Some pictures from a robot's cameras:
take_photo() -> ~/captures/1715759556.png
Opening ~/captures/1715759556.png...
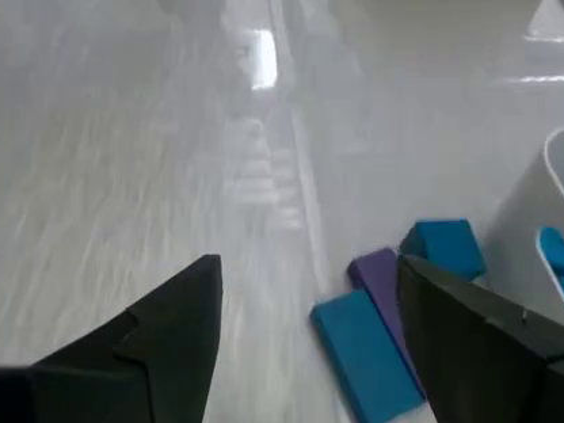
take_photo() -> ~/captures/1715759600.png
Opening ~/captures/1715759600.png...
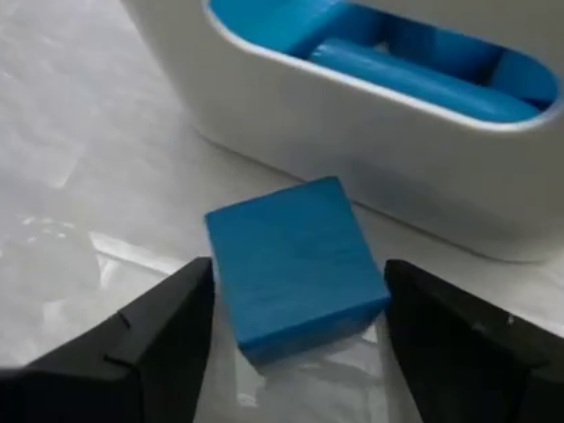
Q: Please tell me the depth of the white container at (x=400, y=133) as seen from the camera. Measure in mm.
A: around 80mm
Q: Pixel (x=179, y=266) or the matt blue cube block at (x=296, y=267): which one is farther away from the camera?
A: pixel (x=179, y=266)
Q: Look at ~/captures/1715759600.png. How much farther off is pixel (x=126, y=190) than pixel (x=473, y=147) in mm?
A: around 57mm
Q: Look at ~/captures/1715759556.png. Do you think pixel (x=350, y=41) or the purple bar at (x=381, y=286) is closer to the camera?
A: the purple bar at (x=381, y=286)
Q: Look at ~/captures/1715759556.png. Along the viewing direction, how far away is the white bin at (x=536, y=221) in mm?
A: around 207mm
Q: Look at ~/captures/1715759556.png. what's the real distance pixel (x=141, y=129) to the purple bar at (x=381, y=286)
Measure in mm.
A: around 181mm
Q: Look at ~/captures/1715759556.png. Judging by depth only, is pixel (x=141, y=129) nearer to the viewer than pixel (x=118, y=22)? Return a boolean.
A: true
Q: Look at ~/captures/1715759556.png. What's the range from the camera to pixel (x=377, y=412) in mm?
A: around 203mm
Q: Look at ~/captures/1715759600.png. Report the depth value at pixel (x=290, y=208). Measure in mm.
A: around 94mm
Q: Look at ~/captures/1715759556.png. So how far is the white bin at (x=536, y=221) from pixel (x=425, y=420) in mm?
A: around 108mm
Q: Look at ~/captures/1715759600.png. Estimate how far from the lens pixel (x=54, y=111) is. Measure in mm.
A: around 146mm
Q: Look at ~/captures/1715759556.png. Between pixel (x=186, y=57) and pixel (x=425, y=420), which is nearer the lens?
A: pixel (x=425, y=420)
